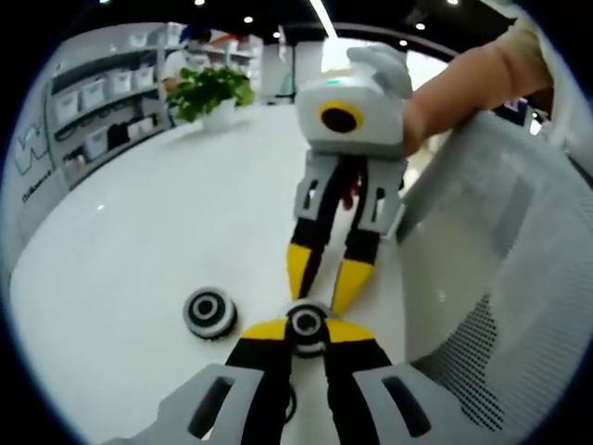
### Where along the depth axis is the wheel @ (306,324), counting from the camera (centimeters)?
The camera is separated from the wheel @ (306,324) by 12.5 centimetres.

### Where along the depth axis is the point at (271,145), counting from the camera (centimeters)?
The camera is separated from the point at (271,145) by 47.6 centimetres.

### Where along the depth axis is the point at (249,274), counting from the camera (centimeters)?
The camera is separated from the point at (249,274) by 17.5 centimetres.

